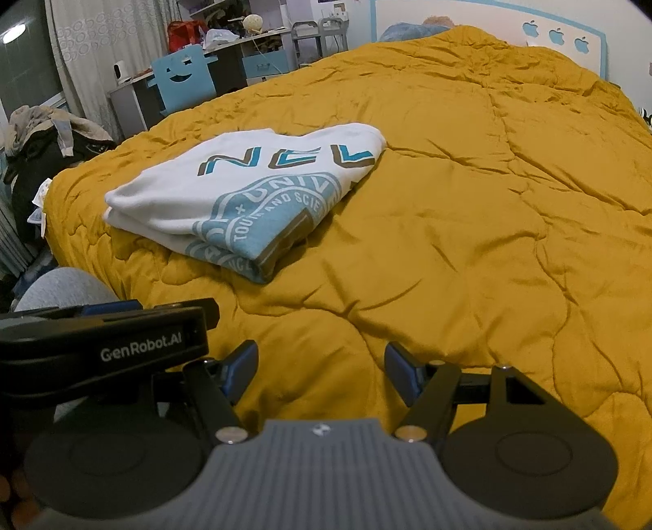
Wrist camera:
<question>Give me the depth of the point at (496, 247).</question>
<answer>236 mm</answer>
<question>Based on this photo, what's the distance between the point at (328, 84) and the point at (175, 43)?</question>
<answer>2287 mm</answer>
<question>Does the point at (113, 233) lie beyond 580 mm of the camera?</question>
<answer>no</answer>
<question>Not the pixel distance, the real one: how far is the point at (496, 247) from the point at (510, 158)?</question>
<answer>259 mm</answer>
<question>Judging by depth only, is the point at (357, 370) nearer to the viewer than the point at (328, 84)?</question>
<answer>yes</answer>
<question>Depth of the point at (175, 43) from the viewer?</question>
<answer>1845 mm</answer>
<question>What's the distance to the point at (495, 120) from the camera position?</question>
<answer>511 mm</answer>
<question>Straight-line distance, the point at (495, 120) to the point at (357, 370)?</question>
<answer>617 mm</answer>
